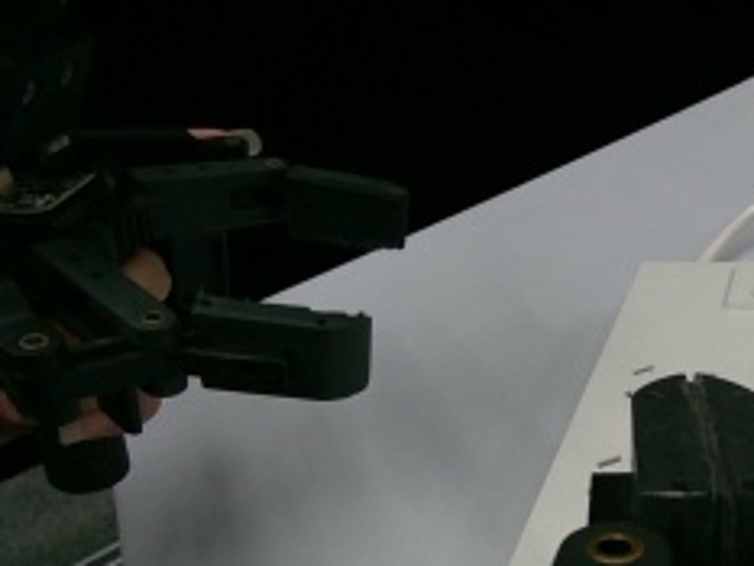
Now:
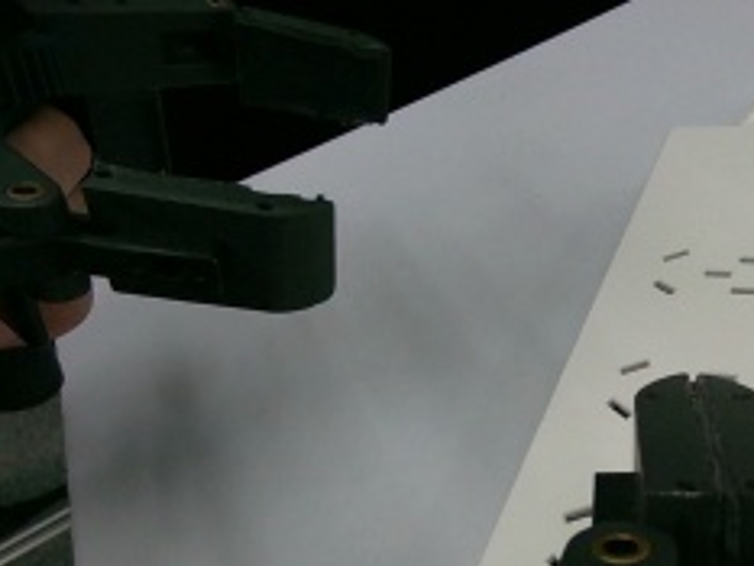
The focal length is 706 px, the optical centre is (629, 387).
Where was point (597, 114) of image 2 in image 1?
[580, 244]
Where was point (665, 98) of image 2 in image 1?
[637, 232]
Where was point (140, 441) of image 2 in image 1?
[181, 522]
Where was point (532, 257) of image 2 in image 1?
[524, 366]
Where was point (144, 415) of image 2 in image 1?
[183, 500]
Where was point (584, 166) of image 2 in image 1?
[568, 289]
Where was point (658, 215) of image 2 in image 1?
[630, 335]
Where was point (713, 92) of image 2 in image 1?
[677, 227]
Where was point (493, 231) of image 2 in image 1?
[491, 343]
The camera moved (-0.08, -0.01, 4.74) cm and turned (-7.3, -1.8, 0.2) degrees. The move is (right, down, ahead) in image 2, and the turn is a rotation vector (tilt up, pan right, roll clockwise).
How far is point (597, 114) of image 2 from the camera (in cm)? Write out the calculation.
Same point in image 1: (580, 244)
Lens distortion: small
Corrected for the turn = (580, 244) rotated by (7.3, 1.8, -0.2) degrees = (600, 148)
Shift in y = 148 - 114 = 34 px
Pixels from centre = 148 - 387 = -239 px
Depth = (focal length · move down - pixels from centre · move ahead) / shift = (706 · (-0.01) - (-239) · 4.74) / 34 = (-7.06 - (-1132.86)) / 34 = 1125.8 / 34 = 33.1 cm
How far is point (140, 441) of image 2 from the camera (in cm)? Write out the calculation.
Same point in image 1: (181, 522)
Lens distortion: small
Corrected for the turn = (181, 522) rotated by (7.3, 1.8, -0.2) degrees = (219, 430)
Shift in x = 219 - 140 = 79 px
Pixels from centre = 219 - 629 = -410 px
Depth = (focal length · move right - pixels from centre · move ahead) / shift = (706 · (-0.08) - (-410) · 4.74) / 79 = (-56.48 - (-1943.4)) / 79 = 1886.92 / 79 = 23.9 cm
